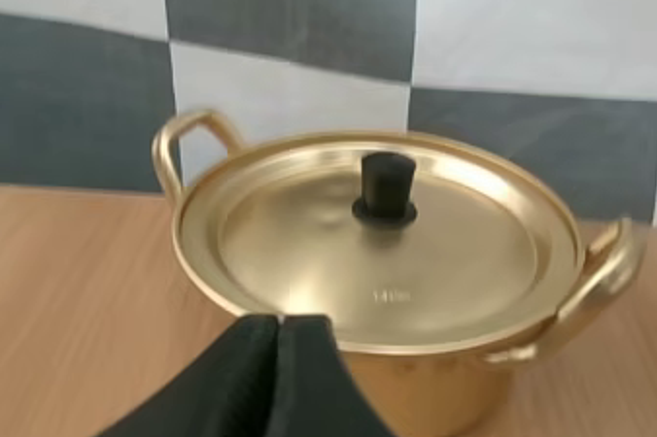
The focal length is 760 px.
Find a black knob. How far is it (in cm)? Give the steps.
Pixel: (383, 204)
Edge pixels: (384, 152), (384, 226)
Span in the image = 226 - 152 = 74 px
True span ≈ 3.0 cm
Distance = focal length · true span / span in the image = 760 · 3.0 / 74 = 30.8 cm
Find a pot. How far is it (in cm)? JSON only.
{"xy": [453, 272], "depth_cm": 27.9}
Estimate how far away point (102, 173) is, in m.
0.545
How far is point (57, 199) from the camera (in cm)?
43.9
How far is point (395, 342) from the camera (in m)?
0.247
